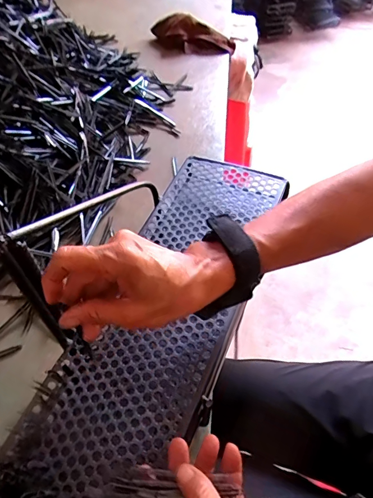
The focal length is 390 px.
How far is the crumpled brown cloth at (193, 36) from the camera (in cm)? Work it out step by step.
Edges: (151, 27), (235, 48)
Real size ≈ 19.3 cm
Apparent size = √((235 − 151)² + (48 − 27)²) = 87 px
Depth = focal length × real size ÷ apparent size = 390 × 19.3 ÷ 87 = 86.5 cm
